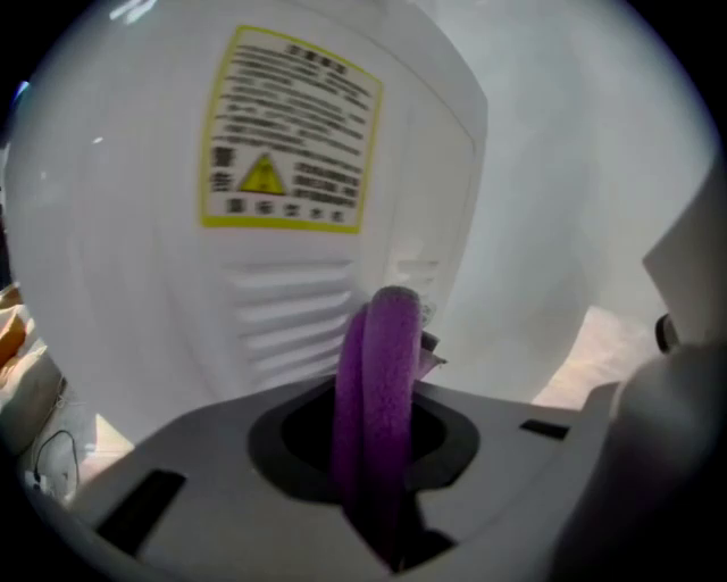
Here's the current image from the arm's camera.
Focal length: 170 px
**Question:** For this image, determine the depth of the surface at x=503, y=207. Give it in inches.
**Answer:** Around 11.4 inches

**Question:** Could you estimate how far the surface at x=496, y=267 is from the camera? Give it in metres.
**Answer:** Around 0.324 metres

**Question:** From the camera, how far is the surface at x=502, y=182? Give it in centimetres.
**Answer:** Around 27.7 centimetres

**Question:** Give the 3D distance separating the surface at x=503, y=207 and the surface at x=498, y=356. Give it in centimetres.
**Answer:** Around 34.3 centimetres

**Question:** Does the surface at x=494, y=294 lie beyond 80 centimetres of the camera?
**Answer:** No

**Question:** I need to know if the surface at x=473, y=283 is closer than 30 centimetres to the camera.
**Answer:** No

